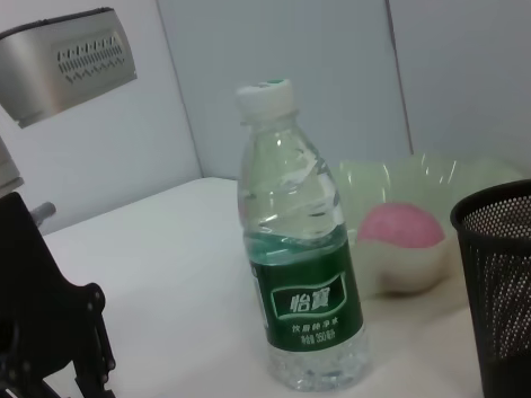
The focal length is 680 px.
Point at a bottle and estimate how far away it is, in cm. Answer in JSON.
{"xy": [290, 211], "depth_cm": 36.8}
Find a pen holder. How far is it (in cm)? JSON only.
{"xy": [523, 253], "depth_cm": 29.0}
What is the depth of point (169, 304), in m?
0.562
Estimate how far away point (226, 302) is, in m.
0.541
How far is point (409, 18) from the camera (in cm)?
60.2
